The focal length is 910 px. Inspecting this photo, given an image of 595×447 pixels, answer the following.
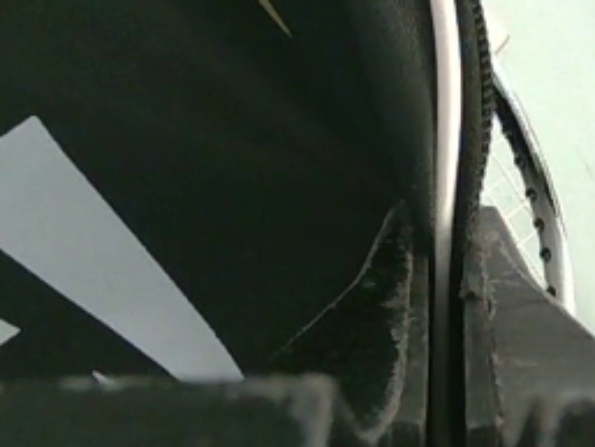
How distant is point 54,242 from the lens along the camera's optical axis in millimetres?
180

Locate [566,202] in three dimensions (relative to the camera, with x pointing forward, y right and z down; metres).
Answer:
(0.599, 0.184, -0.014)

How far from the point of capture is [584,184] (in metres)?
0.636

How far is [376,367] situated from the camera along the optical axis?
85mm

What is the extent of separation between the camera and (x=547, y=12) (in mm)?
764

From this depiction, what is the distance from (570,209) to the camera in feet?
1.970

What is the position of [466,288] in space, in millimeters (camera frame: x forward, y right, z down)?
(107, 20, 8)

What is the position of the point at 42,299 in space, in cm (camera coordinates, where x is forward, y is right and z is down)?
(18.1, -4.7, 1.3)

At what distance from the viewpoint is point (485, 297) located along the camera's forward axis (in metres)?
0.102

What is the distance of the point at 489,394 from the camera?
7.7cm

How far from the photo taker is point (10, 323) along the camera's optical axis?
0.592 feet

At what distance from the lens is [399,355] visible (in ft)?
0.289
